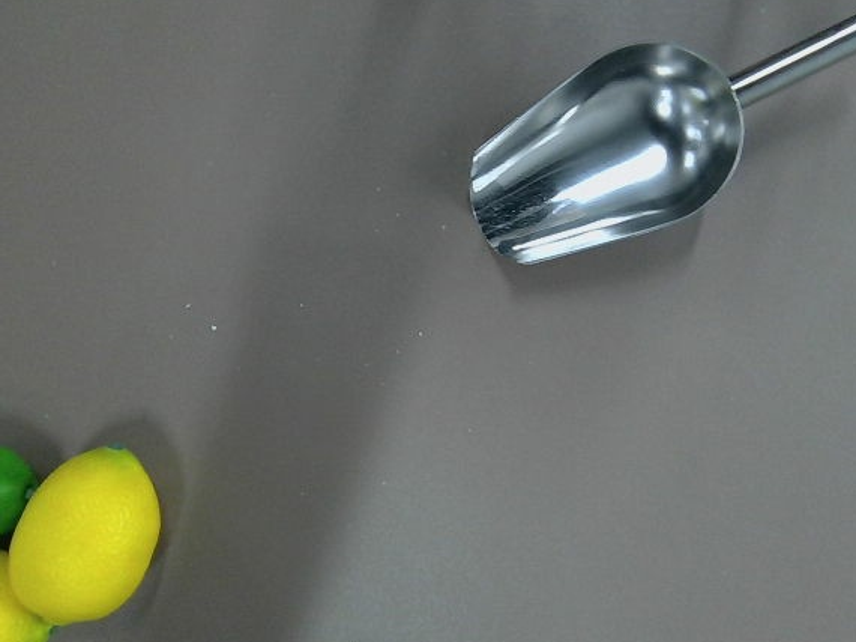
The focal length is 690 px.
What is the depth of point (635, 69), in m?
0.365
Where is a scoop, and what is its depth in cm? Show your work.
Location: (632, 143)
Opposite edges: (643, 43), (731, 175)
Span in the image = sqrt((731 - 643)^2 + (175 - 43)^2) = 159 px
Real span ≈ 8.2 cm
Distance = focal length * real span / span in the image = 690 * 8.2 / 159 = 35.6 cm
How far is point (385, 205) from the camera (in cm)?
39.7
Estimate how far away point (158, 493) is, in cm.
38.9
